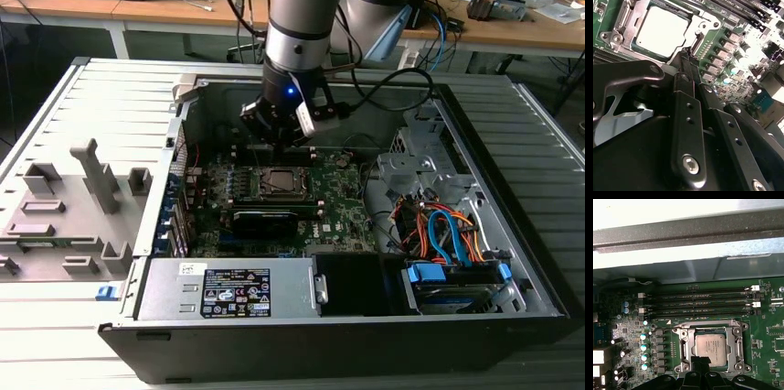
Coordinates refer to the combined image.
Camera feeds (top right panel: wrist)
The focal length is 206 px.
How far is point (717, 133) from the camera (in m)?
0.088
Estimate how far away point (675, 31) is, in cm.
19.5
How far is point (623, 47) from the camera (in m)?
0.206
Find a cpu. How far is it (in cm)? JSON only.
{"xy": [660, 31], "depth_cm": 19.3}
